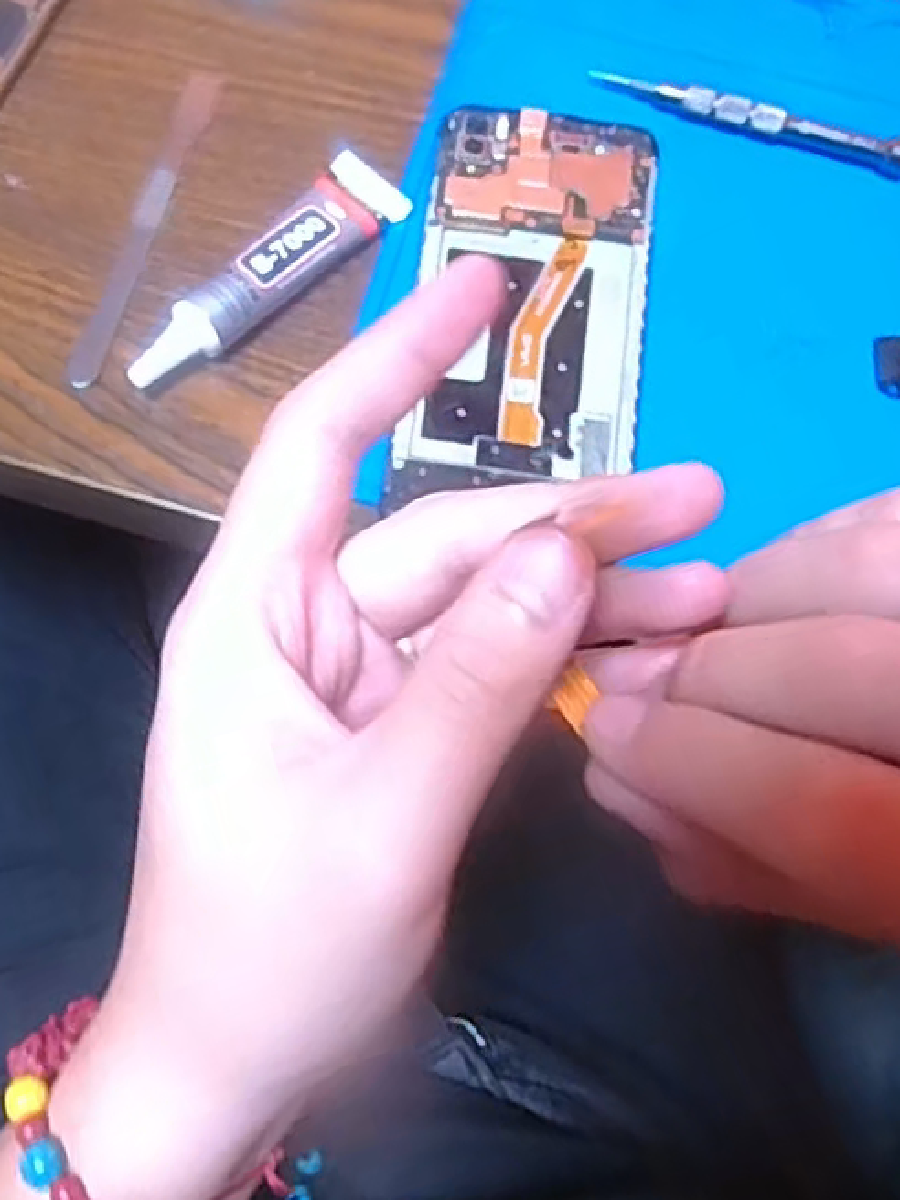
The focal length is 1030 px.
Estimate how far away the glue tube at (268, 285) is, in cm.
32.0
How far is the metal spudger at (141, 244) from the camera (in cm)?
33.4
